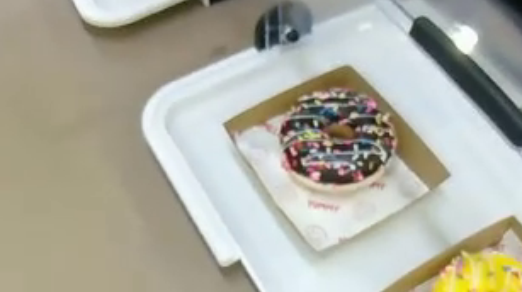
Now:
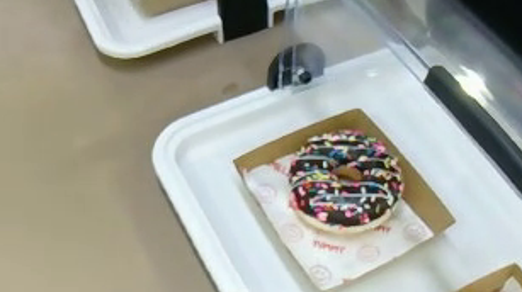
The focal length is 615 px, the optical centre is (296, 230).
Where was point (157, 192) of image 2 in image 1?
[149, 160]
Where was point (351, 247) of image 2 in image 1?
[345, 205]
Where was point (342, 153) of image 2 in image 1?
[333, 111]
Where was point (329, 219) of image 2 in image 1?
[321, 178]
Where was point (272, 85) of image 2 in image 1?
[260, 46]
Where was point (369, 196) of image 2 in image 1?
[362, 153]
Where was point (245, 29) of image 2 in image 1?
out of view
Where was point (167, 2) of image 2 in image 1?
out of view
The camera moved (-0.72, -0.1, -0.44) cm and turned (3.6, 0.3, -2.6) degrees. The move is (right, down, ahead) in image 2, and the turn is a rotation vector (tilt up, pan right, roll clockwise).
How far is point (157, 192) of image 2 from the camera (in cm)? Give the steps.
Same point in image 1: (149, 160)
Lens distortion: small
Without the rotation = (149, 160) rotated by (-3.6, -0.3, 2.6) degrees = (149, 192)
Parallax in x = 149 − 157 = -8 px, too small to triangulate
Depth ≈ 52.5 cm
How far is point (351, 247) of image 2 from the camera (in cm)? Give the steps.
Same point in image 1: (345, 205)
Lens distortion: small
Without the rotation = (345, 205) rotated by (-3.6, -0.3, 2.6) degrees = (342, 246)
Parallax in x = 342 − 351 = -9 px, too small to triangulate
Depth ≈ 49.1 cm
